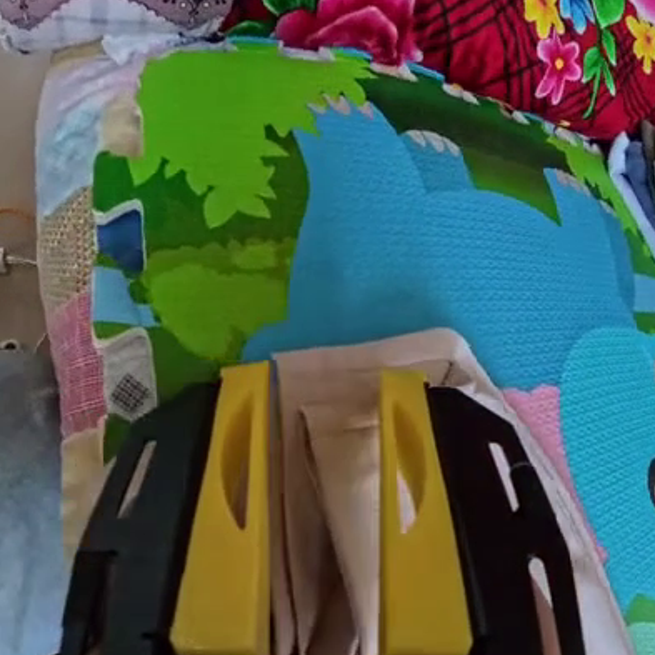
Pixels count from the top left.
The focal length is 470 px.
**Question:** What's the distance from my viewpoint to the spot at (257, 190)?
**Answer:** 28.5 centimetres

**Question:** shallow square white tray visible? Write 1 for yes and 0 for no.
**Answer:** 0

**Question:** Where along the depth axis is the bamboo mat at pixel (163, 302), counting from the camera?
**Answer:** I can't tell, because I don't see any bamboo mat.

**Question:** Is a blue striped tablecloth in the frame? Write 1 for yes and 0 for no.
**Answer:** 0

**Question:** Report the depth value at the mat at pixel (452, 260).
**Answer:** 32.4 centimetres

